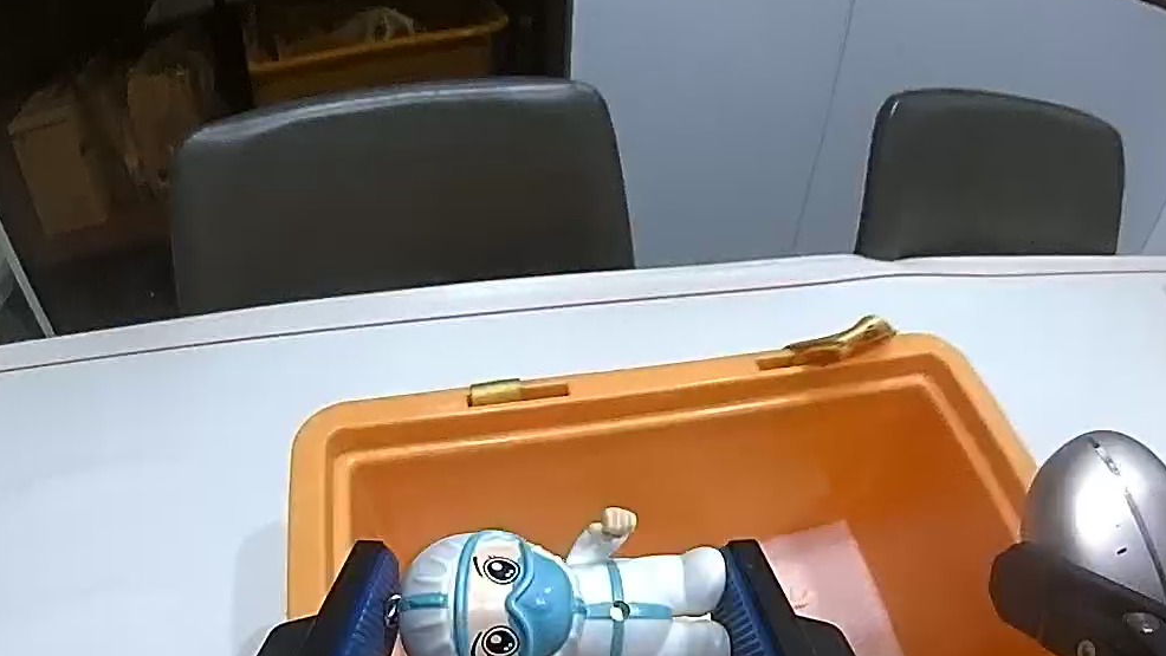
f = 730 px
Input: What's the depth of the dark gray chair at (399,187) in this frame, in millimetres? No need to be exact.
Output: 563 millimetres
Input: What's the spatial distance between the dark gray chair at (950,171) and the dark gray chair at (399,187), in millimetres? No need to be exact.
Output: 491 millimetres
